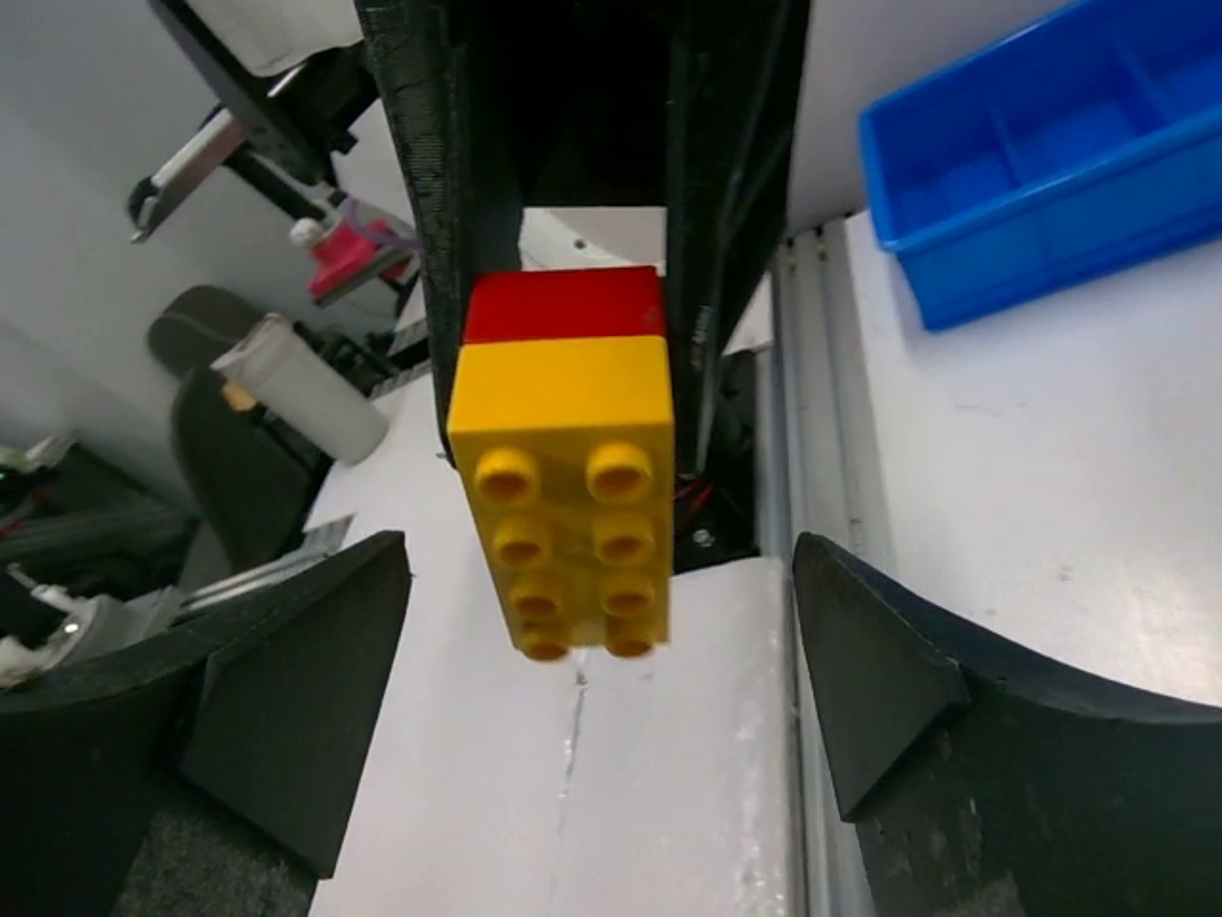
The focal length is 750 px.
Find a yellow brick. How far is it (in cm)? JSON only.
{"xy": [562, 425], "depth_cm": 10.4}
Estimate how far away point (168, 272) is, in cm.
249.0
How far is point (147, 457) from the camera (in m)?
2.622
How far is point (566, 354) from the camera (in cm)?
11.4
